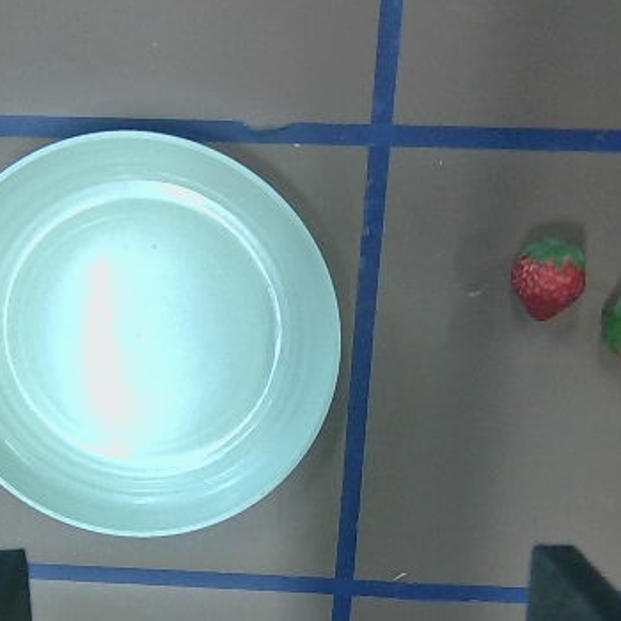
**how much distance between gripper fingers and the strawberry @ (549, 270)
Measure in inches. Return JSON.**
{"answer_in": 10.5}

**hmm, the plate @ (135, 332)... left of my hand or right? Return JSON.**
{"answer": "left"}

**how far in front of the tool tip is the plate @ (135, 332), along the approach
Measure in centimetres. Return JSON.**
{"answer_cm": 25.6}

